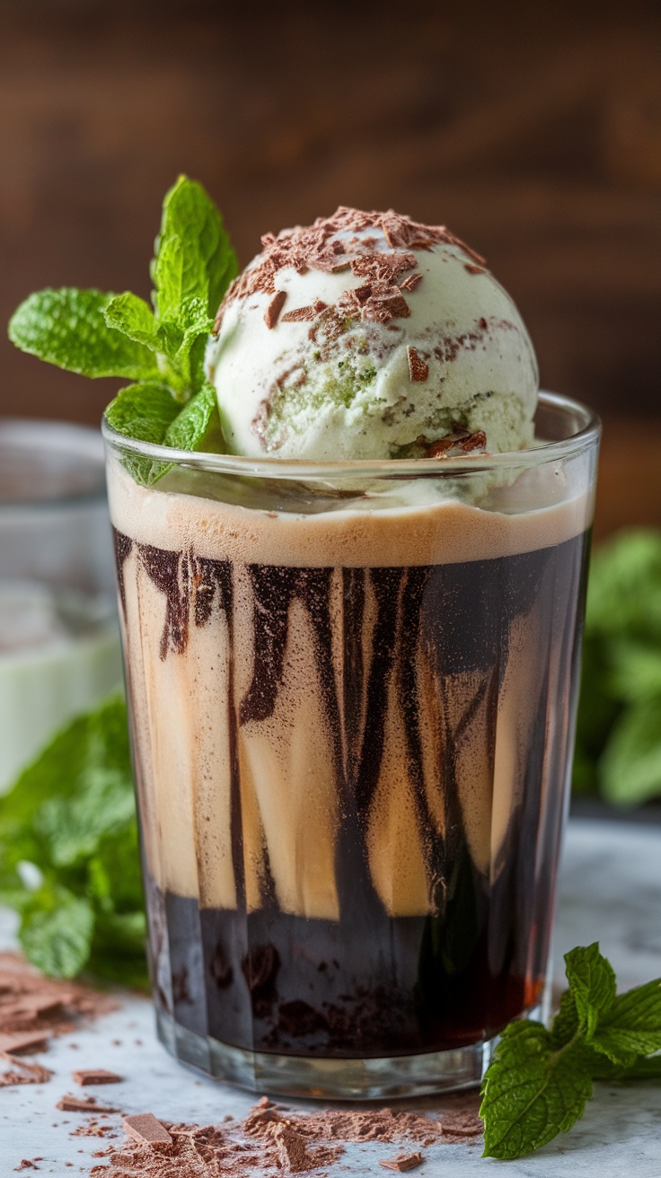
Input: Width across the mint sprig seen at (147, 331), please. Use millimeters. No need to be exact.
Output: 34
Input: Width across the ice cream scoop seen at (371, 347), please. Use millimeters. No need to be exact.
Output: 56
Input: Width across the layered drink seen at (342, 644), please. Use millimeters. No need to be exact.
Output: 78
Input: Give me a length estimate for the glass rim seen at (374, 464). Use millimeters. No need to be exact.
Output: 80
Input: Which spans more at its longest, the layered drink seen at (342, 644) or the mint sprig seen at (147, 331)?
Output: layered drink
